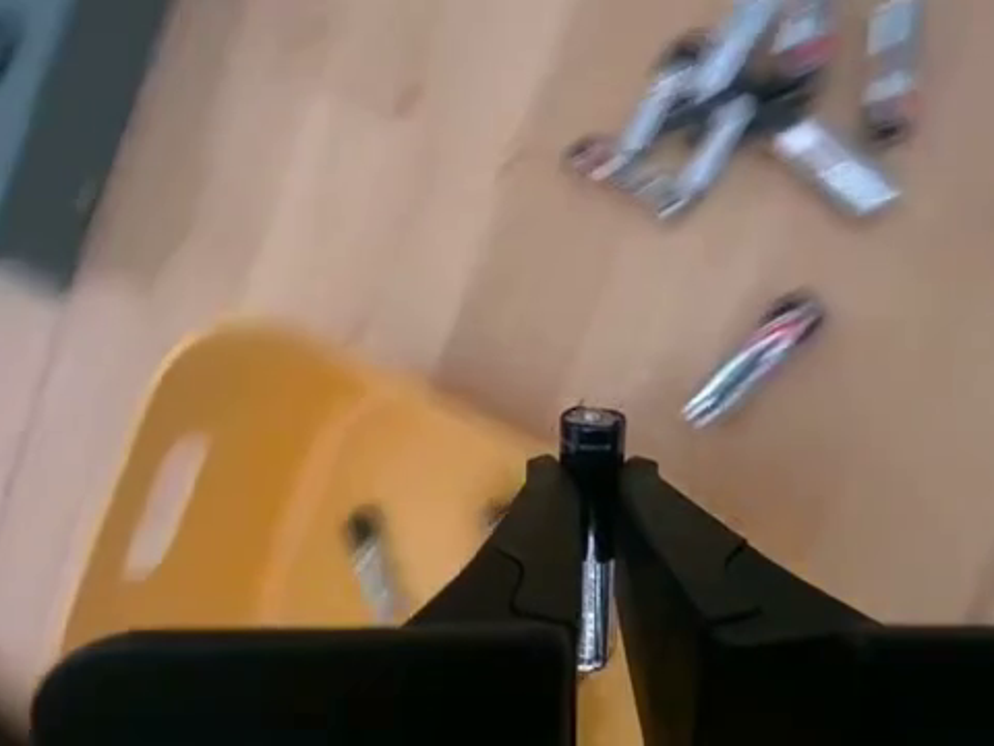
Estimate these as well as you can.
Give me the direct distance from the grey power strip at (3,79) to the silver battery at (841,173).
about 30.6 cm

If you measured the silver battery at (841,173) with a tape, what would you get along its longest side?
about 3.8 cm

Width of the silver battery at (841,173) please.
about 1.6 cm

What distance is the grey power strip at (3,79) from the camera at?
about 25.3 cm

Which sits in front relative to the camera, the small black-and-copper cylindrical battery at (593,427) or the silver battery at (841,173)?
the small black-and-copper cylindrical battery

